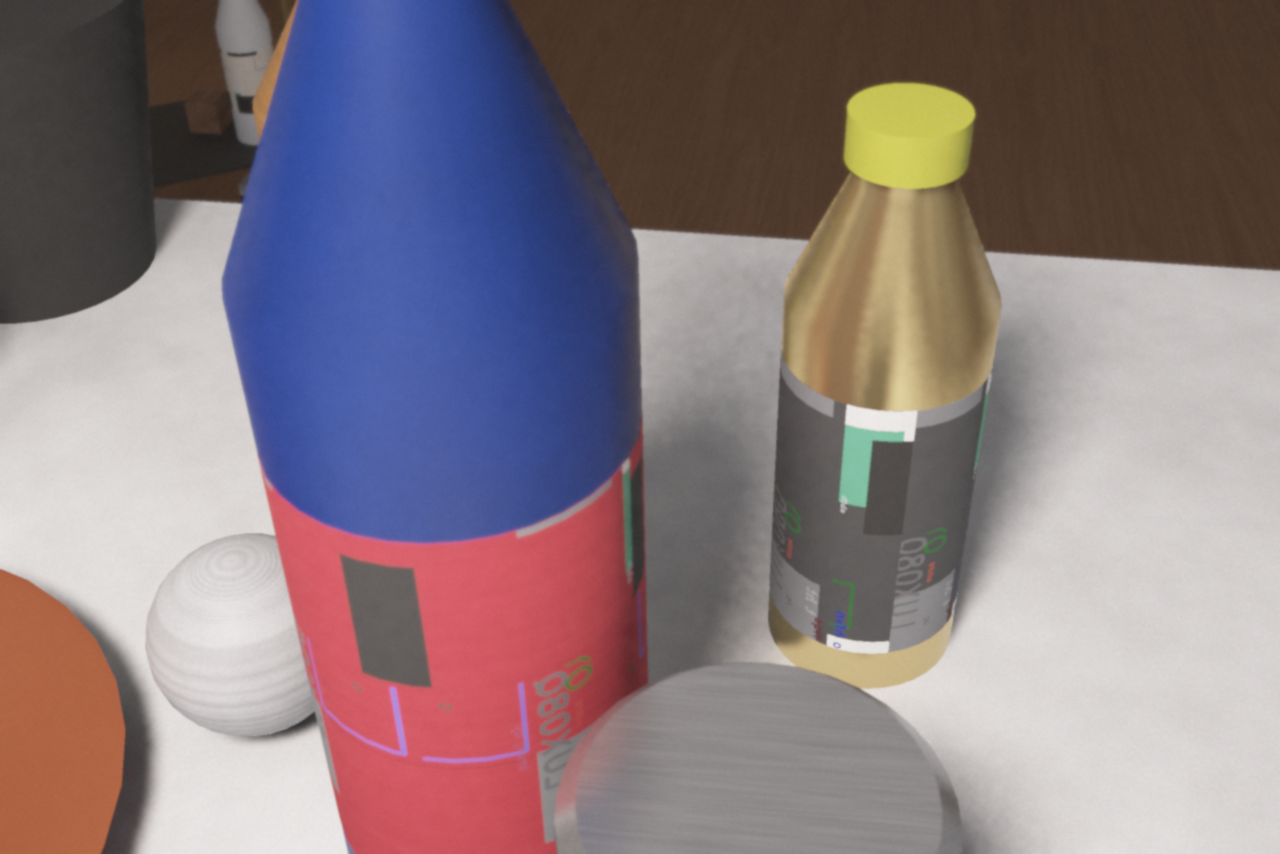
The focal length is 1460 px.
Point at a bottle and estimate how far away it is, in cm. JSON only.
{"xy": [882, 398], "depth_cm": 36.7}
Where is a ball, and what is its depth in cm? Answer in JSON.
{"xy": [229, 639], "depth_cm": 38.6}
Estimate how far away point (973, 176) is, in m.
2.212
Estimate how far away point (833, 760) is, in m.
0.271
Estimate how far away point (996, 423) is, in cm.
53.1
